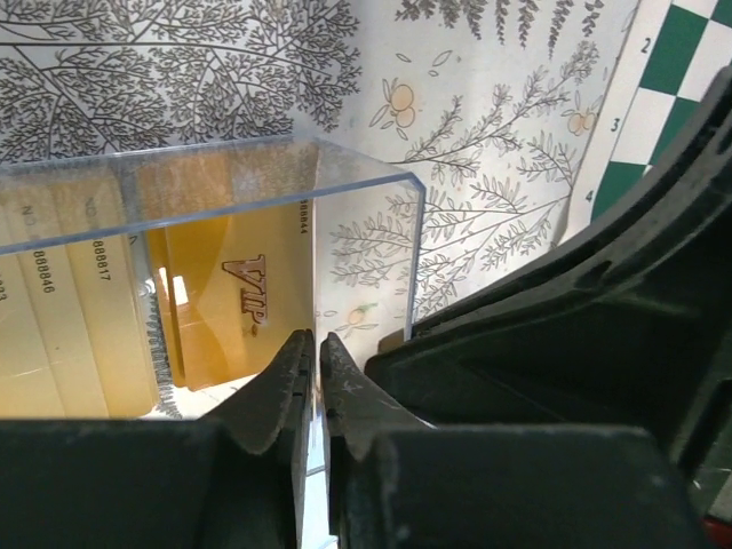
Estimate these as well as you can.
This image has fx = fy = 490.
Prompt: Distance of the surface at 571,458 from the lens?
Response: 34 mm

Prompt: Along the viewing direction, how far away is the surface at 699,305?
Response: 99 mm

Prompt: What's the distance from my viewpoint to the surface at 484,199?
Response: 234 mm

Prompt: Depth of the surface at 21,299 from the viewer?
Response: 129 mm

Prompt: Can you tell how far the surface at 270,402 is from the camera?
Response: 88 mm

Prompt: What distance is the surface at 30,405 from the camera at?
Response: 142 mm

Prompt: Does the surface at 636,229 fall at a range of less than 80 mm from the camera? Return a boolean.
Response: False

